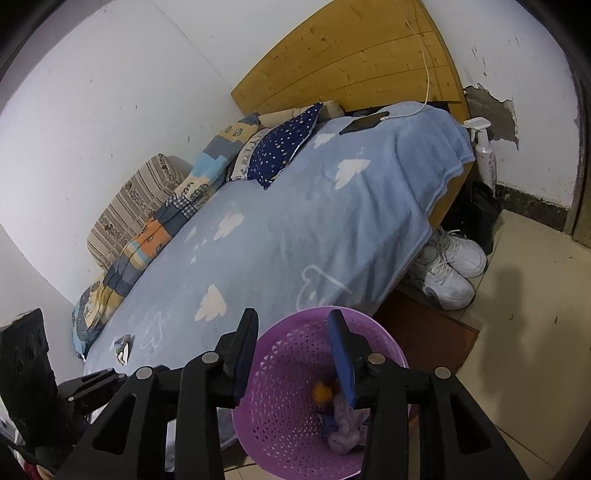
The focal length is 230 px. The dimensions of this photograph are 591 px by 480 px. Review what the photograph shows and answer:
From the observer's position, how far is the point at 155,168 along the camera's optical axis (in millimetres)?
1061

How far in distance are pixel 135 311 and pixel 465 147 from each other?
113.9 centimetres

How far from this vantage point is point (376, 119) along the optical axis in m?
0.435

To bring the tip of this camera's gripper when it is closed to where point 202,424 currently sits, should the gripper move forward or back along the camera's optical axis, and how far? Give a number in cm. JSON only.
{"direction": "back", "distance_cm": 8.2}

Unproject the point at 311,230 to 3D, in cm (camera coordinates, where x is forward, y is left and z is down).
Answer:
(38.2, -3.4, -4.0)

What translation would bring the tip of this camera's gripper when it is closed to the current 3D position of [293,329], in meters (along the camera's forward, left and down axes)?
(0.156, -0.002, 0.063)

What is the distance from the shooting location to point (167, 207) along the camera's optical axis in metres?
0.970

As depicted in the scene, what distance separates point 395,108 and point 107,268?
1541 mm

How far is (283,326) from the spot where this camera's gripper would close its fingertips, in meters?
0.160

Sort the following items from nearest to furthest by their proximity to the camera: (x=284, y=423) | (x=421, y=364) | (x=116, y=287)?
(x=284, y=423)
(x=421, y=364)
(x=116, y=287)

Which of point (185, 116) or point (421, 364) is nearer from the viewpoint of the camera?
point (421, 364)

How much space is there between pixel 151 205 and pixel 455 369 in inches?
56.81

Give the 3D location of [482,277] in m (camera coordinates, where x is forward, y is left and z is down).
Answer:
(0.435, -0.506, 0.063)

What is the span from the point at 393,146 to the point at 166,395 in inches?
17.82

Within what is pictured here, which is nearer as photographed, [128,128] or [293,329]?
[293,329]

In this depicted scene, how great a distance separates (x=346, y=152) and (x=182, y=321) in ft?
1.715

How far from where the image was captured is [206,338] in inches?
14.01

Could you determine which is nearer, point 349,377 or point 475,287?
point 349,377

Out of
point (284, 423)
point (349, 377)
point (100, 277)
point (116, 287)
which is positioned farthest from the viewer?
point (100, 277)

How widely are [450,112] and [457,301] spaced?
1.562ft

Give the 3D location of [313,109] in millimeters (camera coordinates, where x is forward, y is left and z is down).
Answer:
(657, -77, -492)

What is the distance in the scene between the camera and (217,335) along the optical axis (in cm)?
34.8

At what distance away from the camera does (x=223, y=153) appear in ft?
3.160

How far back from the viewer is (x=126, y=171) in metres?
1.073

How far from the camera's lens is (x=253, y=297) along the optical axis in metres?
0.362

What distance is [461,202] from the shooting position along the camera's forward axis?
431mm

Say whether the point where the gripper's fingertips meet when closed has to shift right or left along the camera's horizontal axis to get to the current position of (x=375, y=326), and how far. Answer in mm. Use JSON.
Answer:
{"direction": "right", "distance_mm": 83}
